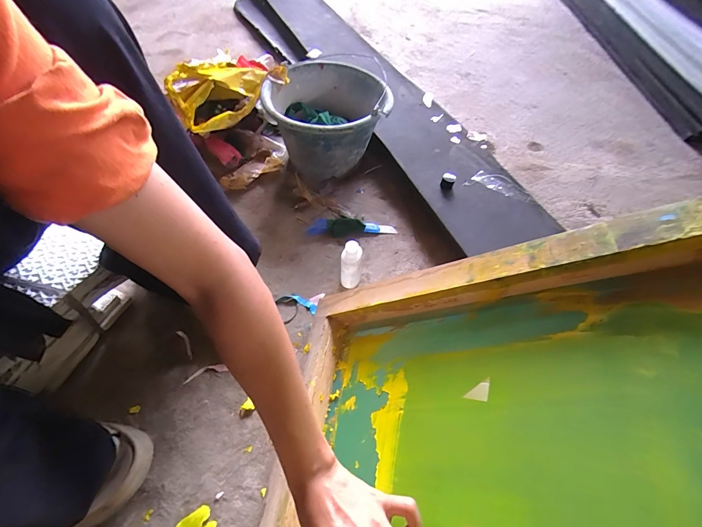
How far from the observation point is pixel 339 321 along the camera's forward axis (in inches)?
19.49

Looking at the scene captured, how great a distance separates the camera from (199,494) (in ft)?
1.310

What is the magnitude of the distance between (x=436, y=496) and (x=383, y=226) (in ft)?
1.465

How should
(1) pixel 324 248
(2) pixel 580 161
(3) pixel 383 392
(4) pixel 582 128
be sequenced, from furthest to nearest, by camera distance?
(4) pixel 582 128
(2) pixel 580 161
(1) pixel 324 248
(3) pixel 383 392

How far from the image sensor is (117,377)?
1.556 ft

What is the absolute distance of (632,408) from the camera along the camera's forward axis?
0.249m

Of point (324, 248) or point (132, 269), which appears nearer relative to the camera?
point (132, 269)

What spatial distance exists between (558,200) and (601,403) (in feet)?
1.990

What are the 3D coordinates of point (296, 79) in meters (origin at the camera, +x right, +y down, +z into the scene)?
(-0.119, -0.400, 0.727)

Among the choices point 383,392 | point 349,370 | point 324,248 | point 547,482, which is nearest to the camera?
point 547,482

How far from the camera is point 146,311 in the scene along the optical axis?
1.725 ft

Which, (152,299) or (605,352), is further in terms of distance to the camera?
(152,299)

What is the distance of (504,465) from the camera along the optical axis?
0.932 ft

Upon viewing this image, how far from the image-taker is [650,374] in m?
0.253

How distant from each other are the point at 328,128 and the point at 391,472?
510 mm

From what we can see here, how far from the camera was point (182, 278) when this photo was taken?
0.243 m

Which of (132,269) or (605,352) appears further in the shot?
(132,269)

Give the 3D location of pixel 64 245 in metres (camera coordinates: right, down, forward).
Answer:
(-0.401, -0.025, 0.468)

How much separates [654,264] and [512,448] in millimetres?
198

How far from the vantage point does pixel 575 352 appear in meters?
0.293

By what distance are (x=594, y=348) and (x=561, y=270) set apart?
0.072 metres

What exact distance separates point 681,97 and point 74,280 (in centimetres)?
145.0

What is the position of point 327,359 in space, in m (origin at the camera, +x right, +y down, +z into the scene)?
(-0.033, 0.131, 0.459)
